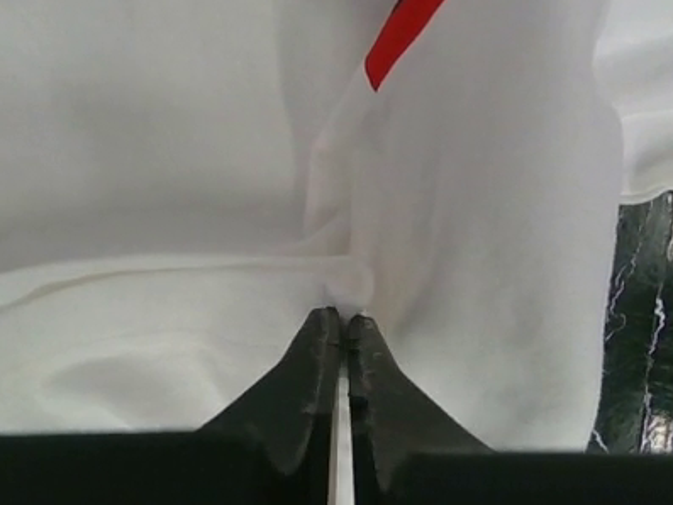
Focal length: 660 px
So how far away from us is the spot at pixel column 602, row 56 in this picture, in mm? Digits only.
160
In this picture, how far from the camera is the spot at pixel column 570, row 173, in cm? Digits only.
14.6
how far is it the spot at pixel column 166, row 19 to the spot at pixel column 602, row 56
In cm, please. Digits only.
10.7
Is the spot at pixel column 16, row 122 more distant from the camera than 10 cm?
Yes.
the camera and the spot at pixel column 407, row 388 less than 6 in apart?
Yes.
